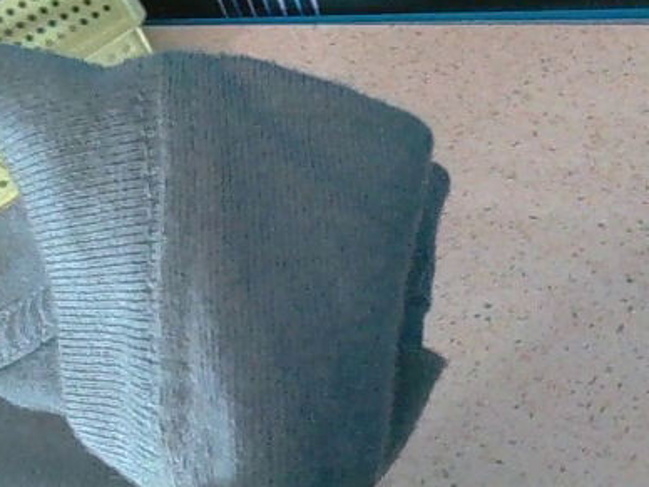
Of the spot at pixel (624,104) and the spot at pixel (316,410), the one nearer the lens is the spot at pixel (316,410).
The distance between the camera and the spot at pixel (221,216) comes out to 71 millimeters.
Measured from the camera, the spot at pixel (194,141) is 72 millimeters away.
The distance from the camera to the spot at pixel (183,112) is 72 millimeters.
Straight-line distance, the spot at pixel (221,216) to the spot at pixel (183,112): 12 millimeters.
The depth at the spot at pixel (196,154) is 72 millimeters.
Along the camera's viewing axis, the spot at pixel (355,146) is 80 millimeters out.
